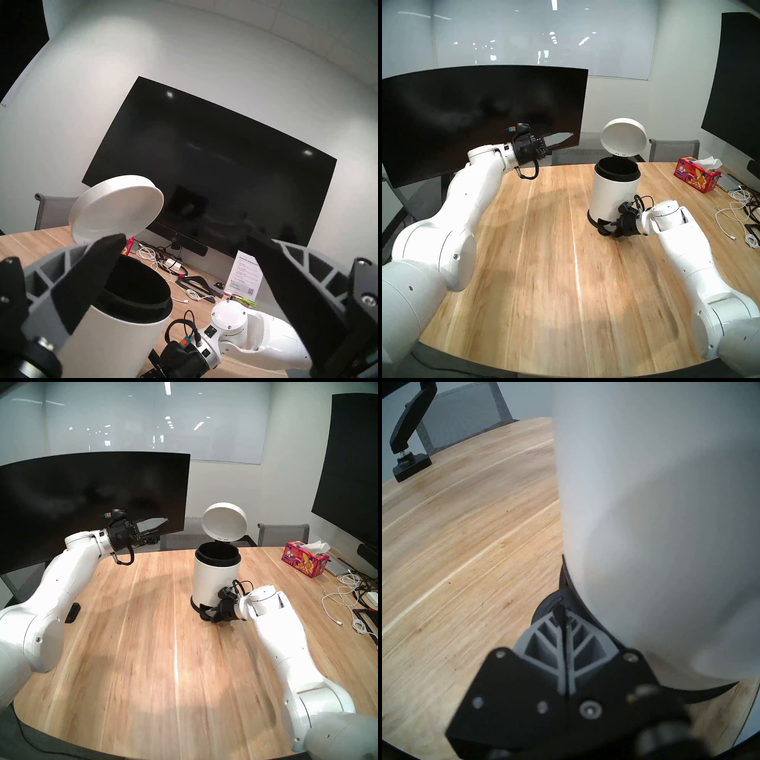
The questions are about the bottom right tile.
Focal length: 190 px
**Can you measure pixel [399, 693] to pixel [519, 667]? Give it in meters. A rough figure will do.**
0.14 m

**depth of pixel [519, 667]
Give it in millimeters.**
64 mm

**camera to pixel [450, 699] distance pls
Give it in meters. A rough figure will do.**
0.11 m

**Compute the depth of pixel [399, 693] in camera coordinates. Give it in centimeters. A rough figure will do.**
11 cm

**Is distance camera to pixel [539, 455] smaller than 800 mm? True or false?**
true

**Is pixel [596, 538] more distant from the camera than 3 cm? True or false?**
true

